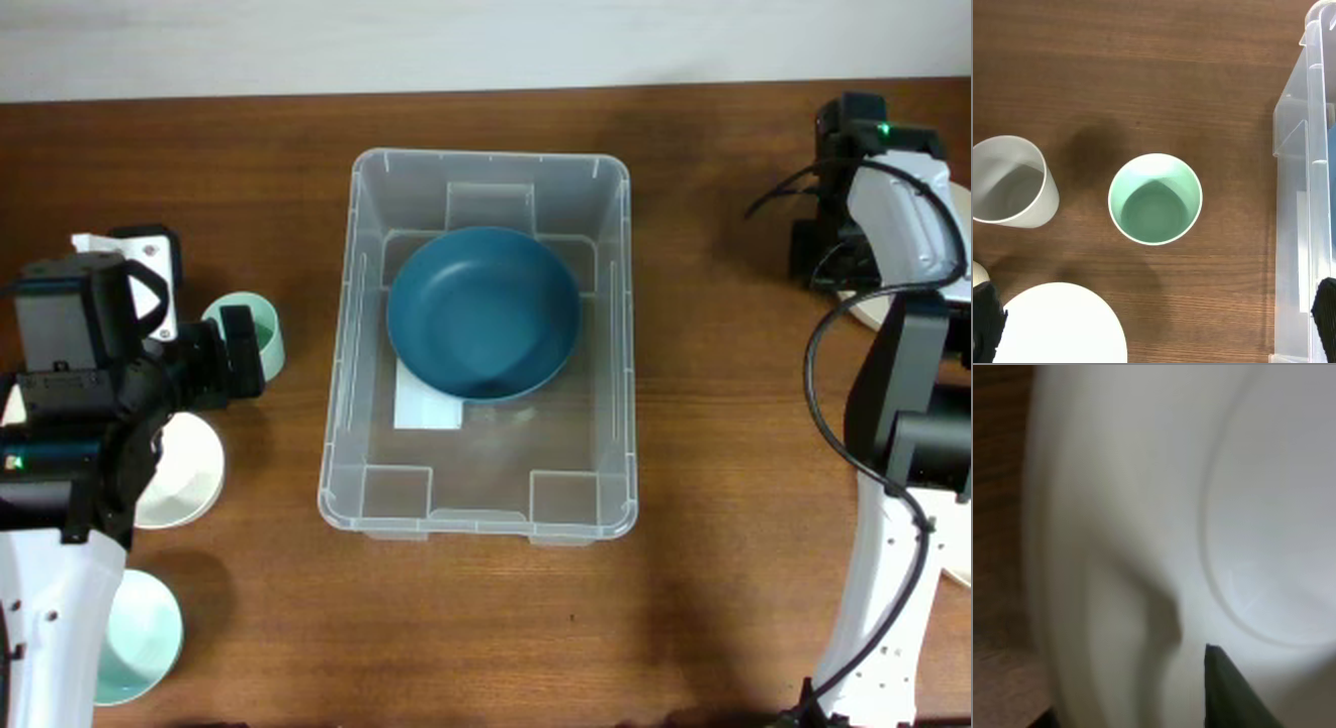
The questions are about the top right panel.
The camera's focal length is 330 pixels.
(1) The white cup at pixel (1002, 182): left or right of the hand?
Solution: left
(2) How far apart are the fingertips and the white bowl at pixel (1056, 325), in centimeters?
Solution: 25 cm
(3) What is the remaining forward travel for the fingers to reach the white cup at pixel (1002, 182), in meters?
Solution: 0.23 m
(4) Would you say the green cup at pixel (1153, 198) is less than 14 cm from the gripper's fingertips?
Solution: no
